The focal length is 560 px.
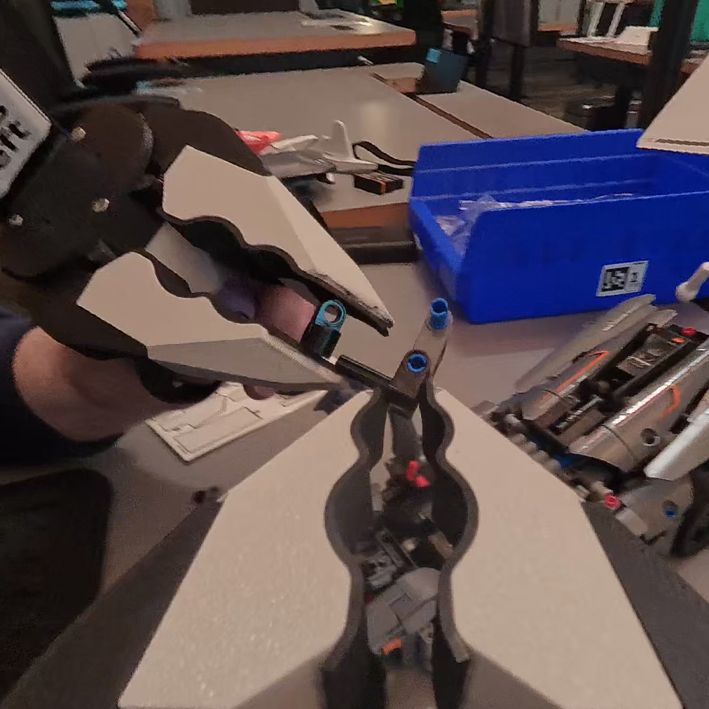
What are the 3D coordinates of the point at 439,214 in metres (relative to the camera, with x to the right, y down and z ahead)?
(0.099, -0.146, 0.644)

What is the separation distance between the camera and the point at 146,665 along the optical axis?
6.5cm

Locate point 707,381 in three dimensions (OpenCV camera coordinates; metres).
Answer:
(0.176, 0.014, 0.266)

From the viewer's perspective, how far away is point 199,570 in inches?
3.10

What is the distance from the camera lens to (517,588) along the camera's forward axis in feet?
0.236

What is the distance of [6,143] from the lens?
0.228 metres

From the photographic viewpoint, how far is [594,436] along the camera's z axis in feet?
0.844

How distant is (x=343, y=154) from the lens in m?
0.809

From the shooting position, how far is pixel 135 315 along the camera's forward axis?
0.615 feet

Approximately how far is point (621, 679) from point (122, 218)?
210mm

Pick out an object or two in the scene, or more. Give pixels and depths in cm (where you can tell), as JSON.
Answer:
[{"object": "blue ring", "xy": [328, 320]}, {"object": "blue bin", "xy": [595, 218], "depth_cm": 45.5}]

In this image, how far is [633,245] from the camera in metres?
0.474
